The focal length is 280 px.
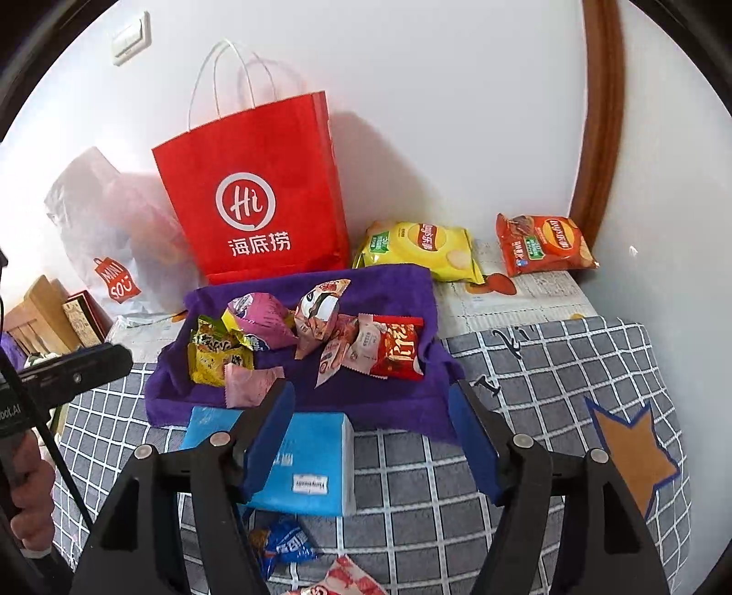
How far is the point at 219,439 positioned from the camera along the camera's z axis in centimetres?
7.1

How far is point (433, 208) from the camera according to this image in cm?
45.7

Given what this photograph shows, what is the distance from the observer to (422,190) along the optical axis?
0.435 meters

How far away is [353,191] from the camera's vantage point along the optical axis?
43.0 centimetres

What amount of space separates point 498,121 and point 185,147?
1.507 feet

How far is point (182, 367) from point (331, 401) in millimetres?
203

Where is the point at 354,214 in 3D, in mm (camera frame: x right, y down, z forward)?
(-30, -164, 458)

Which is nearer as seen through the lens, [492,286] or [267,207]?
[267,207]

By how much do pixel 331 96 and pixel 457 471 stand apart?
491 millimetres

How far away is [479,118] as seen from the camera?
0.348m

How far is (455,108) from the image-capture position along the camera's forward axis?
1.108ft

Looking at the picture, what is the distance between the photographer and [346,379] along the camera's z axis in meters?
0.298

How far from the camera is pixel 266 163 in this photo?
28.0 cm

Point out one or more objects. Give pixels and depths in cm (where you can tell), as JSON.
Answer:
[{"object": "purple towel", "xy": [389, 284], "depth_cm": 37.9}, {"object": "red paper bag", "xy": [260, 196], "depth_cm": 31.1}, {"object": "blue snack", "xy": [284, 544], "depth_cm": 16.8}, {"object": "pink-white snack", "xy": [347, 576]}, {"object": "white plastic bag", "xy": [105, 228]}, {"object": "blue tissue pack", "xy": [316, 462], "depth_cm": 18.7}]

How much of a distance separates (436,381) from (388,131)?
35.9cm

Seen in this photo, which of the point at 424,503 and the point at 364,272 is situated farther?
the point at 364,272

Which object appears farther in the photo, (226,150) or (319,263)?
(319,263)

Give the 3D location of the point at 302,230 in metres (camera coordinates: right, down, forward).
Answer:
(-0.089, -0.104, 0.346)
